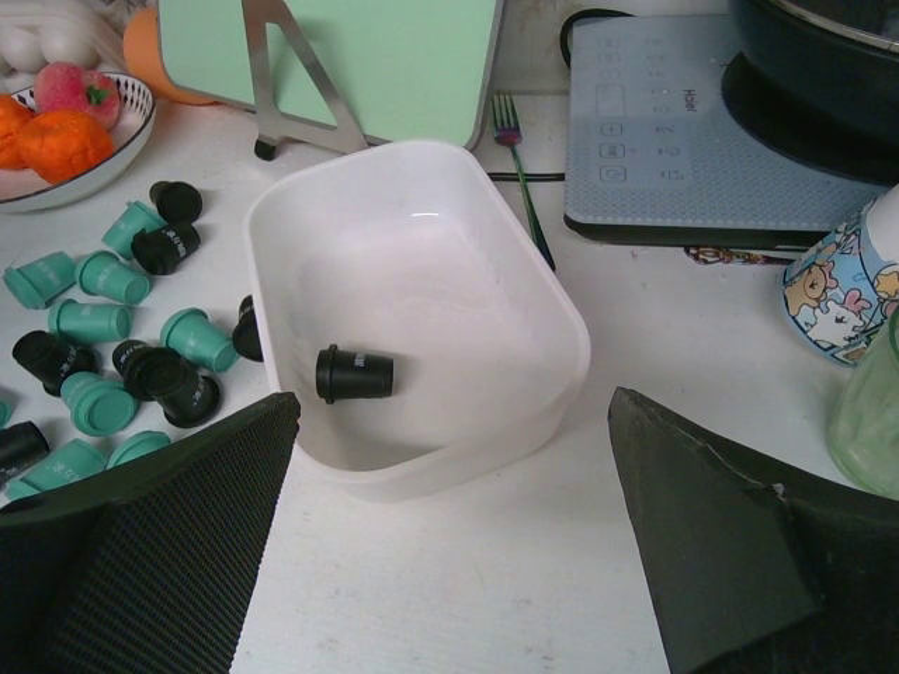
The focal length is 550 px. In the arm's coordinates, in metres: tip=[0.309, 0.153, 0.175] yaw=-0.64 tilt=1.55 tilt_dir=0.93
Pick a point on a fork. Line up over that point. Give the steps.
Fork: at (507, 129)
Spot straight below the gripper: (485, 580)
Error right in the image: about 0.036 m
Error up in the image: about 0.374 m
Image right, in the arm's axes = (cos(yaw), sin(yaw)) = (cos(-0.64), sin(-0.64)) = (0.802, -0.597)
Image up, in the arm's axes = (-sin(yaw), cos(yaw)) = (0.597, 0.802)
Move = error right * image right + error up * image up = 0.036 * (0.802, -0.597) + 0.374 * (0.597, 0.802) = (0.252, 0.278) m
New position = tip + move = (0.309, 0.153) + (0.252, 0.278) = (0.561, 0.431) m
Distance to move = sqrt(0.252^2 + 0.278^2) = 0.375 m
Lined up before the move (within 0.02 m)? 0.375 >= 0.02, so no
